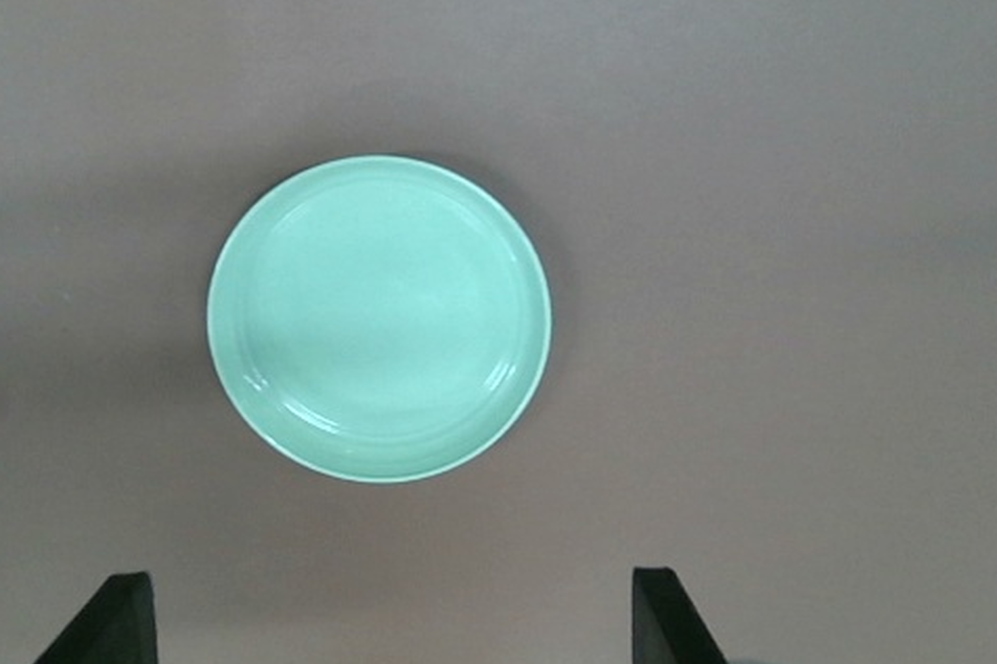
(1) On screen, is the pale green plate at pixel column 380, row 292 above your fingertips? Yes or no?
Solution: Yes.
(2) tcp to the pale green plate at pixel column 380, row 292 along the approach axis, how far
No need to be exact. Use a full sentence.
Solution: Counting only the direction the gripper points, the pale green plate at pixel column 380, row 292 is ahead of the jaw tips by 33 centimeters.
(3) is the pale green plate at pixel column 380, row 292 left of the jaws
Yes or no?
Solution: yes
